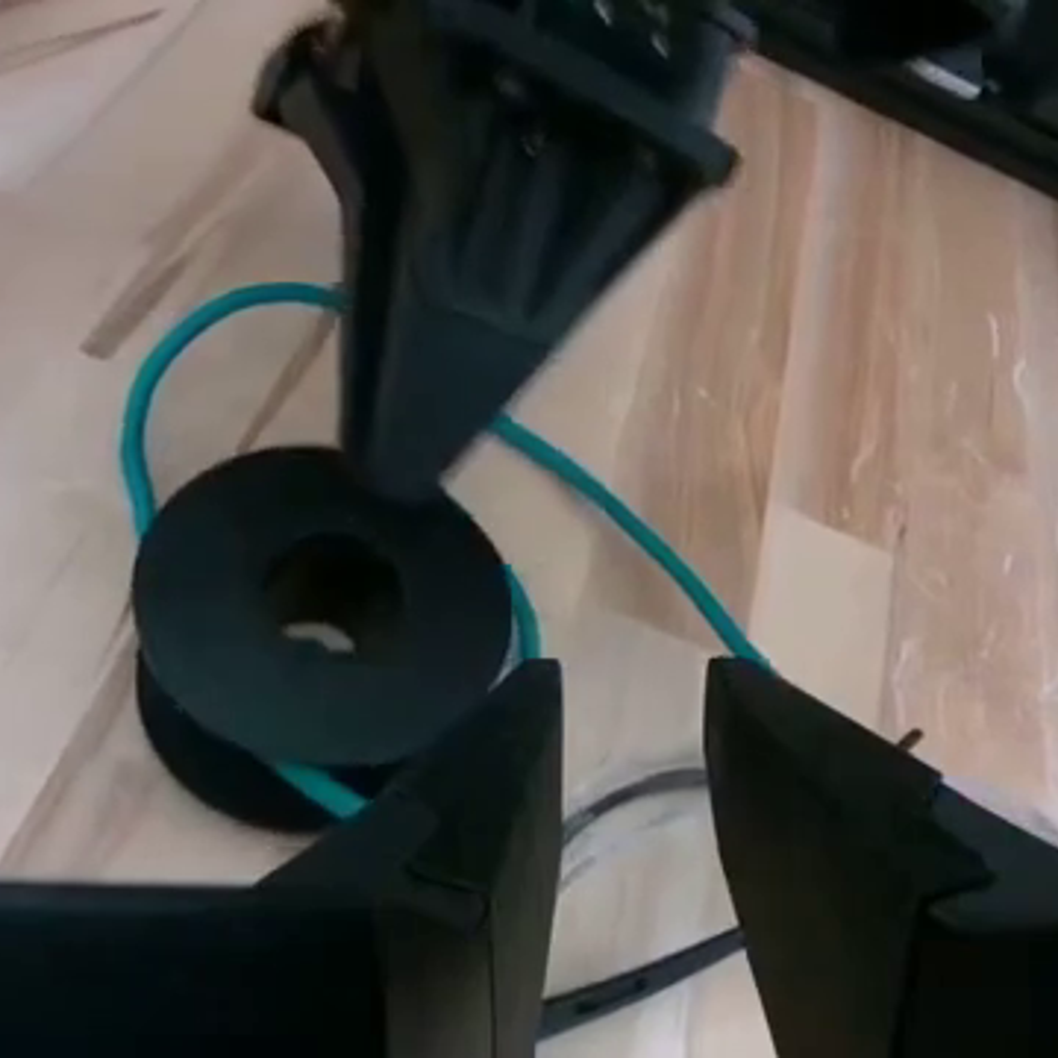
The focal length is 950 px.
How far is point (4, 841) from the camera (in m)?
0.167
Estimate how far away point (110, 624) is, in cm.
19.1
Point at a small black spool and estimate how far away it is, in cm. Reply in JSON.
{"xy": [318, 589], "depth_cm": 18.7}
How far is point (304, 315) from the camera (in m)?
0.247
